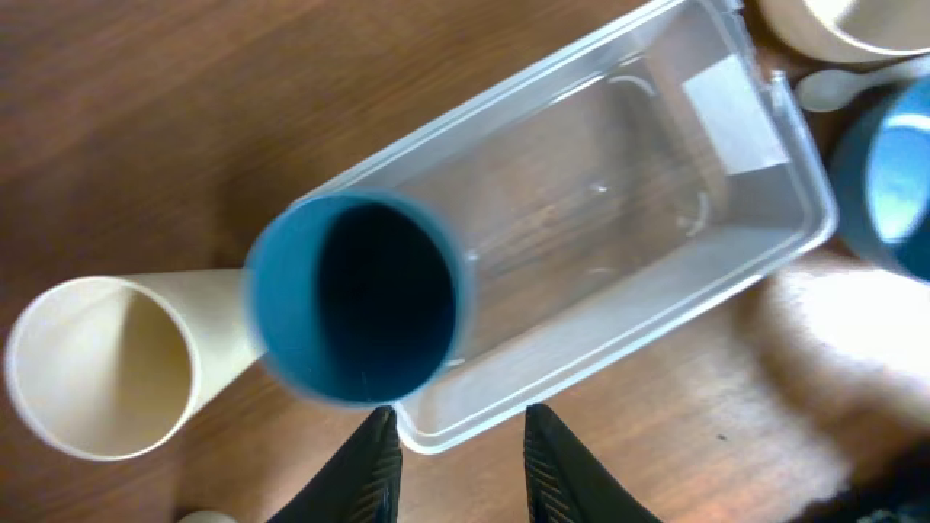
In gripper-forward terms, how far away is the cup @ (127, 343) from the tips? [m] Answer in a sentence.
The forward offset of the cup @ (127, 343) from the gripper's fingertips along the gripper's pointing direction is 0.173 meters.
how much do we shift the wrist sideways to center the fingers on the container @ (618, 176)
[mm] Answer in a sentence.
The lateral move that lines the hand up with the container @ (618, 176) is 126 millimeters to the right.
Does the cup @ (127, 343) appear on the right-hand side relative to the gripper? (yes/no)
No
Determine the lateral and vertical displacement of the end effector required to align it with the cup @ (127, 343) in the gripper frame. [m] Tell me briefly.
You'd move 0.216 meters to the left and 0.105 meters down.
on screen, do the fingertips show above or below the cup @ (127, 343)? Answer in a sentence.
The fingertips appear below the cup @ (127, 343) in the photo.
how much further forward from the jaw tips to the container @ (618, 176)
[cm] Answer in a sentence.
To be level with the container @ (618, 176), the gripper must still advance 31.4 centimeters.
